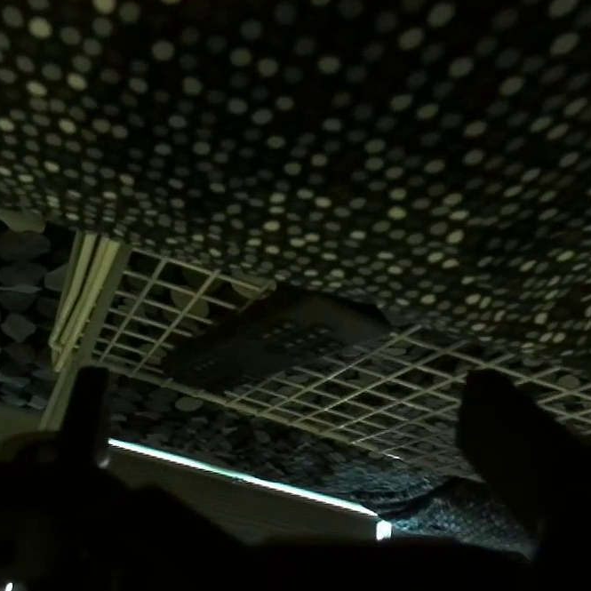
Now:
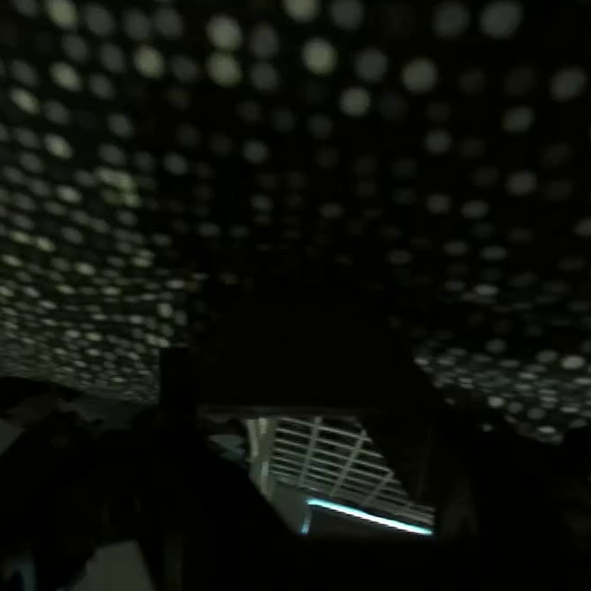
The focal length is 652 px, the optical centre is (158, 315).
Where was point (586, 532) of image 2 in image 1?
on the gripper
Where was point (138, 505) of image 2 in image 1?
on the gripper
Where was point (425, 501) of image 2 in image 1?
on the gripper
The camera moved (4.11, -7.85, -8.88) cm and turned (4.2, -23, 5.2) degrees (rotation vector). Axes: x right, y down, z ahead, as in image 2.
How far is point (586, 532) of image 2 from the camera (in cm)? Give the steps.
Match in image 1: it moves with the camera, so can't triangulate
Depth ≈ 11.6 cm
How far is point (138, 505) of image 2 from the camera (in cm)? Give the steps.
Match in image 1: it moves with the camera, so can't triangulate
Depth ≈ 12.0 cm
